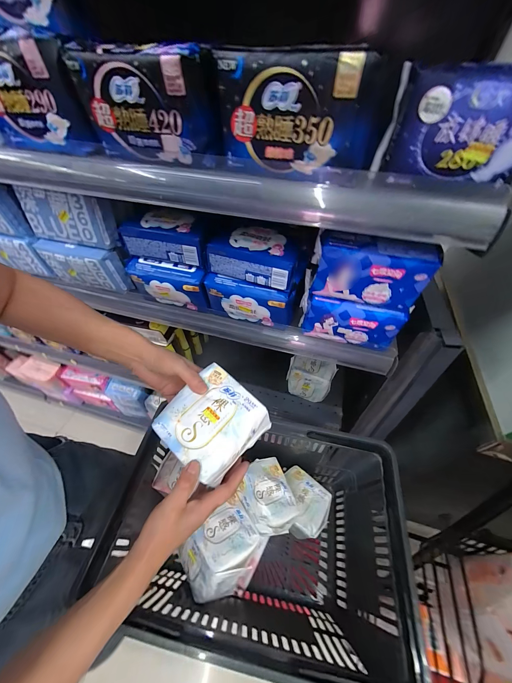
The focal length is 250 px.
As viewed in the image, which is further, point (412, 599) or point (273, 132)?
point (412, 599)

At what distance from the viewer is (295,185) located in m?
0.281

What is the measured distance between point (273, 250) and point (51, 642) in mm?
479

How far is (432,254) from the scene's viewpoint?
12.07 inches

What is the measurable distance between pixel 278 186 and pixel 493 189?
214 millimetres

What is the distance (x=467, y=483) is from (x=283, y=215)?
0.652 metres

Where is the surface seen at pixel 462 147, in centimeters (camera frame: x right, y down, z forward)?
(19.0, -17.9, 22.8)

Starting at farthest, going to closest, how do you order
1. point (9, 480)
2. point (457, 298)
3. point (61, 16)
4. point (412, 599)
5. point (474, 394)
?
1. point (457, 298)
2. point (474, 394)
3. point (412, 599)
4. point (61, 16)
5. point (9, 480)

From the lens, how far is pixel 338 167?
25.7cm

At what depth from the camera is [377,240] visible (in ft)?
1.042

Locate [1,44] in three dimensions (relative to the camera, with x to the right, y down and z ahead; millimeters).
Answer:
(-267, -311, 258)

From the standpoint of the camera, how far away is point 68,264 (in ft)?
1.536

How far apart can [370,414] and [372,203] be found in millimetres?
491

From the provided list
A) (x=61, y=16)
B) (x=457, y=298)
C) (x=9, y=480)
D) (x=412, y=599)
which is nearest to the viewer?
(x=9, y=480)

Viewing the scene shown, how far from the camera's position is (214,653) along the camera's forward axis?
1.020ft

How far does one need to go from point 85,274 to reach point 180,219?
228mm

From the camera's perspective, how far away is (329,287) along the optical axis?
0.364 metres

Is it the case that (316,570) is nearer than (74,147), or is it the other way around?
(74,147)

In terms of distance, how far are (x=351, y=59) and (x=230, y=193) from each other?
6.15 inches

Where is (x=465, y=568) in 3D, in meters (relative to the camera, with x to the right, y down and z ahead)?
(0.346, 0.375, 0.406)

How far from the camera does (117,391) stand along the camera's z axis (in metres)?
0.888

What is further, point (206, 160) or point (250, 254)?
point (250, 254)

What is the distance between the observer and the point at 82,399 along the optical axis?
1.013m
